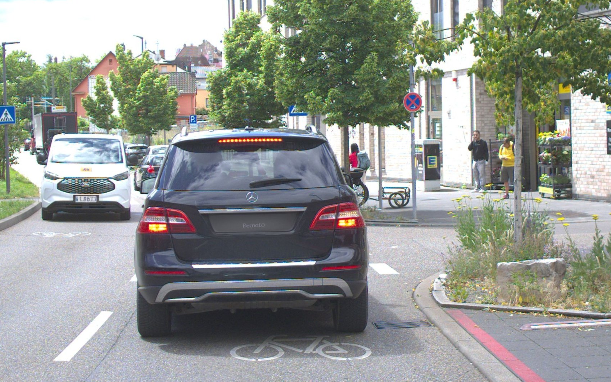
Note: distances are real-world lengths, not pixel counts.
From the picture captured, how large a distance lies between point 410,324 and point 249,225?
2352 millimetres

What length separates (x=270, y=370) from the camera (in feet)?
29.1

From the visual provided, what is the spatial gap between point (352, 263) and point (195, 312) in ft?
4.95

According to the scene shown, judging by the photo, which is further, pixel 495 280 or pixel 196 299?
pixel 495 280

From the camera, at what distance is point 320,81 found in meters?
27.9

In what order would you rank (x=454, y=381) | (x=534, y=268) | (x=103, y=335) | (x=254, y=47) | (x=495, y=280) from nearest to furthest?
(x=454, y=381) → (x=103, y=335) → (x=534, y=268) → (x=495, y=280) → (x=254, y=47)

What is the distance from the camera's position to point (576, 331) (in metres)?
9.92

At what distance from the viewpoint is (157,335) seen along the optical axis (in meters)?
9.89

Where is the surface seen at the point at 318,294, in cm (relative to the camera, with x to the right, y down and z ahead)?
(10, 77, 927)

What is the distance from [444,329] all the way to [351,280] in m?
1.70

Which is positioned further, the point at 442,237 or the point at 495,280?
the point at 442,237

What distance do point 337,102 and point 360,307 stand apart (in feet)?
55.9

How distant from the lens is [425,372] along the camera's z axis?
28.5 ft

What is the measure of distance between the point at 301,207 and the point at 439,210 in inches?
777

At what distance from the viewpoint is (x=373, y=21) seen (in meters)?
26.7

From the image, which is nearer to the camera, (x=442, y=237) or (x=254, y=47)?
(x=442, y=237)

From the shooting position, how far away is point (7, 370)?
348 inches

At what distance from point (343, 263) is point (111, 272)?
7.34 meters

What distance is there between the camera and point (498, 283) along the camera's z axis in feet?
37.6

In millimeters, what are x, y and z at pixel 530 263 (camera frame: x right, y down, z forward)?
(2242, 713, 12315)

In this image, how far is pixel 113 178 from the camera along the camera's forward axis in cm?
2710

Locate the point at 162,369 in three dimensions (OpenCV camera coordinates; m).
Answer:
(-1.02, 1.26, 8.80)

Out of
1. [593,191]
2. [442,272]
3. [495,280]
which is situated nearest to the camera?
[495,280]
